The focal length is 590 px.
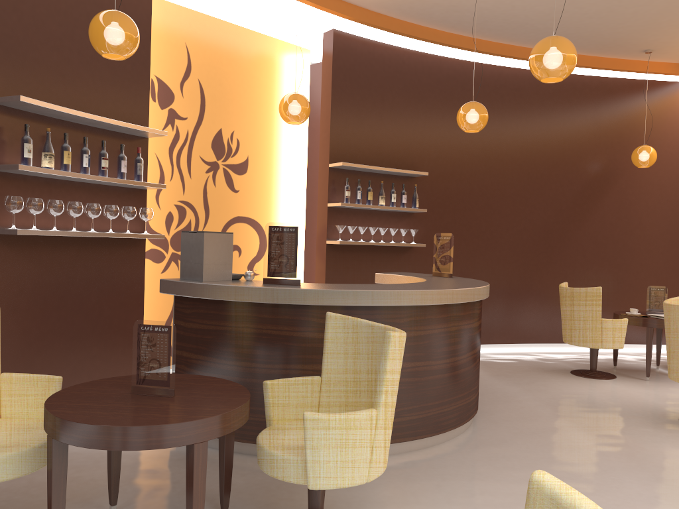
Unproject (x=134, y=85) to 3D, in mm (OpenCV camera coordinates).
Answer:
(-1723, -1427, 4952)

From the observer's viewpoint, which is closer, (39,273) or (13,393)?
(13,393)

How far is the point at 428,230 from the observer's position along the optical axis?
7.45 metres

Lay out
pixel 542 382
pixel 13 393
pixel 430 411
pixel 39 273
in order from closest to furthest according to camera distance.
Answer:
pixel 13 393, pixel 430 411, pixel 39 273, pixel 542 382

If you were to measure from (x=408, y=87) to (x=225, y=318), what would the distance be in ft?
14.8

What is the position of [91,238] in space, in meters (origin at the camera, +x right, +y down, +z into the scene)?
(-1.97, -0.13, 4.66)

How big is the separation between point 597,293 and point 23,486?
215 inches

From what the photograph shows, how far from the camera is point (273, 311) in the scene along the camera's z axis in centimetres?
372

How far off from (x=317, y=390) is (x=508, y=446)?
5.83 feet

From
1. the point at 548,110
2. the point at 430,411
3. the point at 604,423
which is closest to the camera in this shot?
the point at 430,411

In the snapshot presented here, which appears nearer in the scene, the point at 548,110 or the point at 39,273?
the point at 39,273

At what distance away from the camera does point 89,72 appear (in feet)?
15.1

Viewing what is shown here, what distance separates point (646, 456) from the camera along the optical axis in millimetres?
4026

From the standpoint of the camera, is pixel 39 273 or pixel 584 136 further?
pixel 584 136

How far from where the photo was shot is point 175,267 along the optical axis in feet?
20.3

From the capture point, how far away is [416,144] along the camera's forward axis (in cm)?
732

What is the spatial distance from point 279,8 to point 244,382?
429 cm

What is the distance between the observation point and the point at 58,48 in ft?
14.2

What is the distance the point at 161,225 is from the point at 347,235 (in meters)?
2.08

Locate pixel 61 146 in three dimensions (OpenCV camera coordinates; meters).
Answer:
(-2.02, -0.79, 4.27)

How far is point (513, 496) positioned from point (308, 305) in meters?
1.62

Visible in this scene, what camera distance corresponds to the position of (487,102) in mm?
7730

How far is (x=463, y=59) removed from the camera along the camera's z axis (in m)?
7.58
